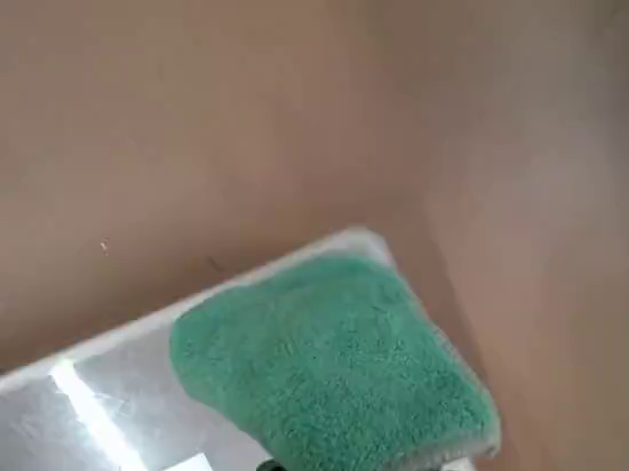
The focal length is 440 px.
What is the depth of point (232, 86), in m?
0.260
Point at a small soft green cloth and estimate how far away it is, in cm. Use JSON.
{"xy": [321, 357], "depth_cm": 11.6}
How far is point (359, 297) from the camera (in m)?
0.125
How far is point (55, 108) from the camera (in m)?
0.238
